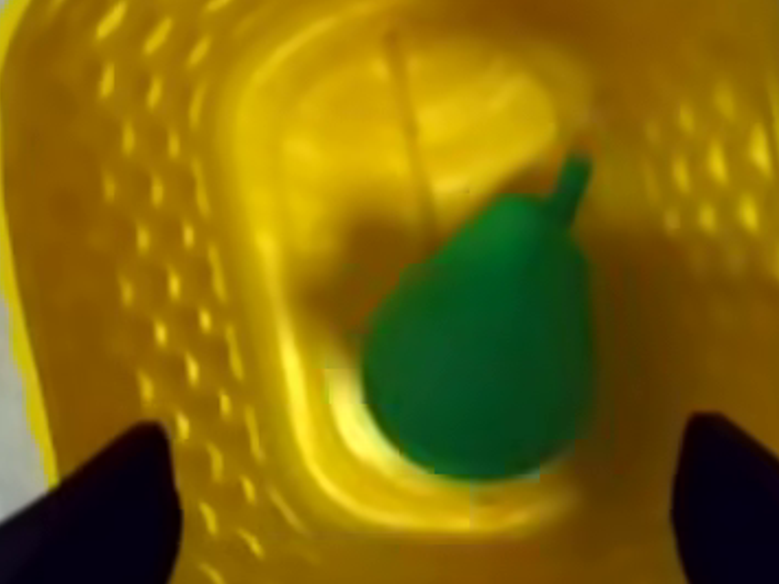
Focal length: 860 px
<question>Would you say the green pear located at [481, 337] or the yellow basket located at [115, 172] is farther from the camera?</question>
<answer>The green pear.</answer>
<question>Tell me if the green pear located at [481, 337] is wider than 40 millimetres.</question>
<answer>Yes.</answer>
